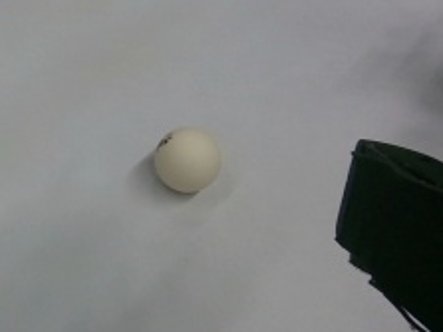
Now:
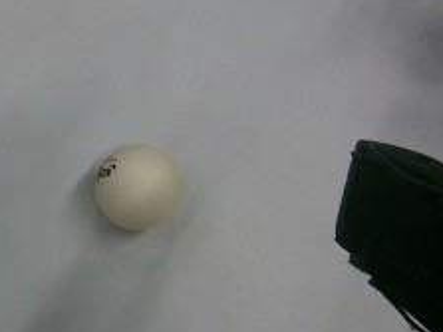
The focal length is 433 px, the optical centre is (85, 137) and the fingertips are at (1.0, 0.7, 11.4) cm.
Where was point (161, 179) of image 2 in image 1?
[206, 153]
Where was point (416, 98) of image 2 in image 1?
[425, 124]
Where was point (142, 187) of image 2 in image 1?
[190, 156]
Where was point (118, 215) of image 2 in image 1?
[169, 177]
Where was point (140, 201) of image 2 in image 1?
[187, 165]
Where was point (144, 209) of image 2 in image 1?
[190, 171]
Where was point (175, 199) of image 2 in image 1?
[215, 169]
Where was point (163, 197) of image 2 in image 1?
[207, 166]
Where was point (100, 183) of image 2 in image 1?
[158, 151]
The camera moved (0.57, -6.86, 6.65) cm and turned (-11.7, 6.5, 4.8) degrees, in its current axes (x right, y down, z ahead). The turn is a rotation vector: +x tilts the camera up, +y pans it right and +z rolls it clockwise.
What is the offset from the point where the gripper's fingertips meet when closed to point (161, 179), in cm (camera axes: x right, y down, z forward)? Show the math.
Match in image 1: (206, 153)
Lens distortion: small
Corrected for the turn = (206, 153) rotated by (11.7, -6.5, -4.8) degrees = (153, 56)
Shift in y = 56 − 179 = -123 px
Pixels from centre = 56 − 137 = -81 px
Depth = (focal length × move down − pixels from centre × move ahead) ÷ shift = (433 × (-6.86) − (-81) × 6.65) ÷ (-123) = (-2970.38 − (-538.65)) ÷ (-123) = -2431.73 ÷ (-123) = 19.8 cm
Right of the camera = (x − centre x) × depth ÷ focal length = (161 − 85) × 19.8 ÷ 433 = 3.5 cm
Down from the camera = (y − centre y) × depth ÷ focal length = (179 − 137) × 19.8 ÷ 433 = 1.9 cm
Offset = (right, down, depth) − fingertips = (3.5, 1.9, 19.8) − (1.0, 0.7, 11.4) = (2.5, 1.2, 8.4) cm
Between the fingers? no
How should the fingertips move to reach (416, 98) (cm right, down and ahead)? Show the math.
Match in image 1: (425, 124)
Lens distortion: small
Corrected for the turn = (425, 124) rotated by (11.7, -6.5, -4.8) degrees = (355, 13)
Shift in y = 13 − 98 = -85 px
Pixels from centre = 13 − 137 = -124 px
Depth = (focal length × move down − pixels from centre × move ahead) ÷ shift = (433 × (-6.86) − (-124) × 6.65) ÷ (-85) = (-2970.38 − (-824.6)) ÷ (-85) = -2145.78 ÷ (-85) = 25.2 cm
Right of the camera ≈ 19.5 cm
Down from the camera ≈ -2.3 cm
Offset = (right, down, depth) − fingertips = (19.5, -2.3, 25.2) − (1.0, 0.7, 11.4) = (18.5, -3.0, 13.8) cm
Between the fingers? no
